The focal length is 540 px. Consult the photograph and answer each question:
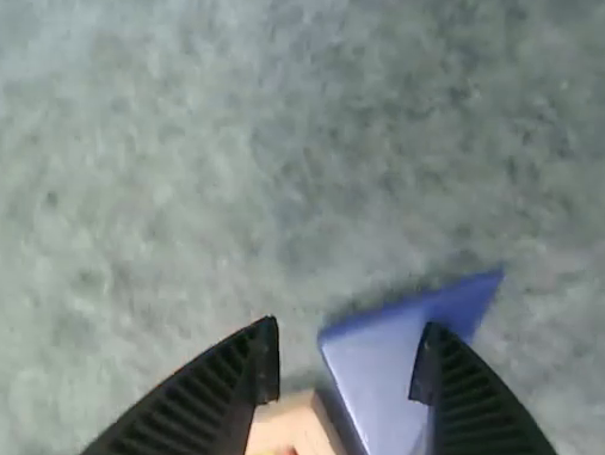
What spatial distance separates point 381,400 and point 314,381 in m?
0.024

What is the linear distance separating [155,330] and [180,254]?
2.8 centimetres

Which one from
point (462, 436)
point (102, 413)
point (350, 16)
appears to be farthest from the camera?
point (102, 413)

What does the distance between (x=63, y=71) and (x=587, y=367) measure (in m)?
0.170

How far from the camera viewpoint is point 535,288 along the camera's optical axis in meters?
0.145

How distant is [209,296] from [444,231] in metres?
0.073

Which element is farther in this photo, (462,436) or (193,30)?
(193,30)

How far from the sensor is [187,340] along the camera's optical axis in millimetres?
173

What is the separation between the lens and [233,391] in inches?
4.02

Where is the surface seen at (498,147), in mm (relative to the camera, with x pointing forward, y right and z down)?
(139, 50, -20)

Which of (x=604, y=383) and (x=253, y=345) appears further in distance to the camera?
(x=604, y=383)

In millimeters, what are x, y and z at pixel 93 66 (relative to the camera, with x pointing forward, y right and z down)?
(159, -60, -46)

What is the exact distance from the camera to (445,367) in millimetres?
109

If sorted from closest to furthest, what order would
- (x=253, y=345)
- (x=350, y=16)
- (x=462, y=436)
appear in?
(x=462, y=436) < (x=253, y=345) < (x=350, y=16)

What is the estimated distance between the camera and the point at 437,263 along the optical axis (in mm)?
150

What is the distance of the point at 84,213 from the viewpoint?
171 mm

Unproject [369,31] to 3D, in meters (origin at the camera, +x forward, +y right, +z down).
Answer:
(0.141, 0.017, -0.050)

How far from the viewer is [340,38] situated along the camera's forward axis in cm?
14.3

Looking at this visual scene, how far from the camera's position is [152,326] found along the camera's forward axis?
0.573 ft

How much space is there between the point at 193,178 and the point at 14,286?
0.077m

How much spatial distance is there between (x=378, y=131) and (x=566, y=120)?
0.046 metres

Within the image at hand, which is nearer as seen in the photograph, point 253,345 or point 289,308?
point 253,345

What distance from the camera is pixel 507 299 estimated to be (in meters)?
0.147
